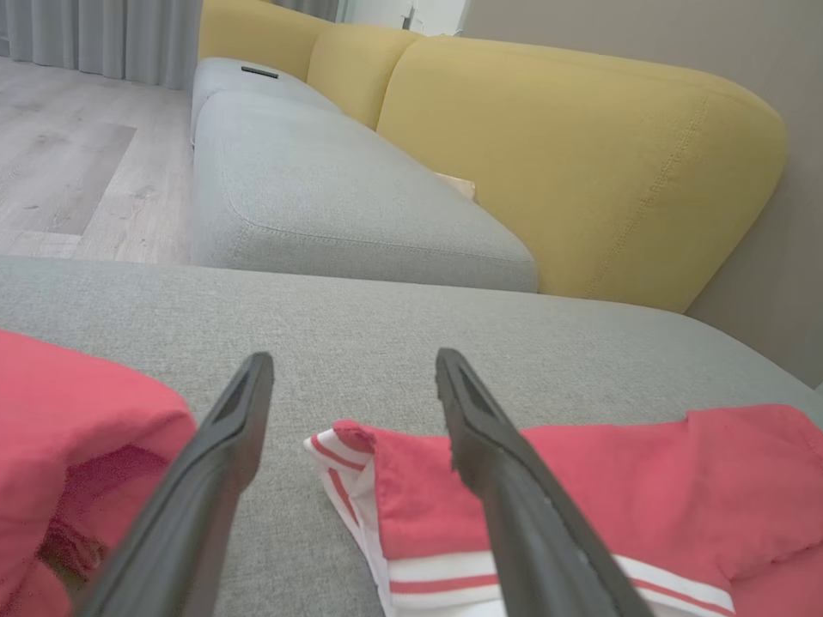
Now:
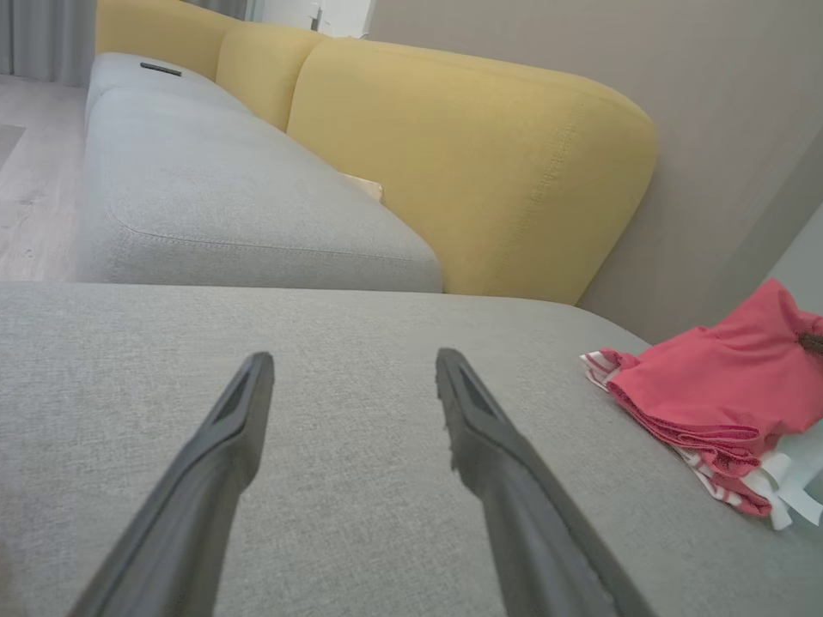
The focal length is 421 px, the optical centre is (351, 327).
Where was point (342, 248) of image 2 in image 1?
[440, 245]
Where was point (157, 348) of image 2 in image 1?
[298, 328]
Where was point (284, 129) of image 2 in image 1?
[374, 127]
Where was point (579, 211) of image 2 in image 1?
[695, 214]
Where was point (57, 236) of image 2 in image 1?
[166, 227]
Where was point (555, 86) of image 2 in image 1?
[674, 81]
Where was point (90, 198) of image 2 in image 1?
[208, 193]
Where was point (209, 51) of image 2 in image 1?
[302, 53]
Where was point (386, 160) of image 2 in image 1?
[480, 158]
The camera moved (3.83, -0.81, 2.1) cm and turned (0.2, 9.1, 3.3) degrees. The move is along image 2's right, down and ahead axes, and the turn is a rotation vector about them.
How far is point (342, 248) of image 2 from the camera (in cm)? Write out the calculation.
Match in image 1: (440, 245)
Lens distortion: small
Corrected for the turn = (440, 245) rotated by (-0.2, -9.1, -3.3) degrees = (367, 245)
Shift in x = 367 - 342 = 25 px
Pixels from centre = 367 - 351 = 16 px
Depth = (focal length * move right - pixels from centre * move ahead) / shift = (421 * 3.83 - 16 * 2.1) / 25 = (1612.43 - 33.6) / 25 = 1578.83 / 25 = 63.2 cm
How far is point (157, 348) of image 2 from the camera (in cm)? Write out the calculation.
Match in image 1: (298, 328)
Lens distortion: small
Corrected for the turn = (298, 328) rotated by (-0.2, -9.1, -3.3) degrees = (228, 335)
Shift in x = 228 - 157 = 71 px
Pixels from centre = 228 - 351 = -123 px
Depth = (focal length * move right - pixels from centre * move ahead) / shift = (421 * 3.83 - (-123) * 2.1) / 71 = (1612.43 - (-258.3)) / 71 = 1870.73 / 71 = 26.3 cm
